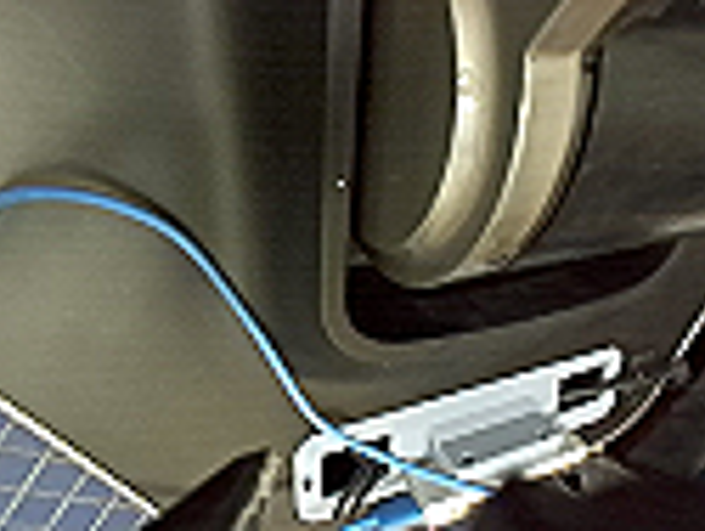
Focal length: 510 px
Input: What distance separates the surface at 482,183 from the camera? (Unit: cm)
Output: About 13.0 centimetres from the camera.
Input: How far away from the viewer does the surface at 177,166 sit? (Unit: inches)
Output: Looks like 7.0 inches.
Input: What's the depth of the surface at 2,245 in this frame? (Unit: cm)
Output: 16.1 centimetres.
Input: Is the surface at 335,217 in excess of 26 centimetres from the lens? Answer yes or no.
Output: No.
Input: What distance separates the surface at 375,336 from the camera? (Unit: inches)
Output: Roughly 8.2 inches.
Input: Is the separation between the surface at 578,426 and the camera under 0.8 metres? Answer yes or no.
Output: Yes.
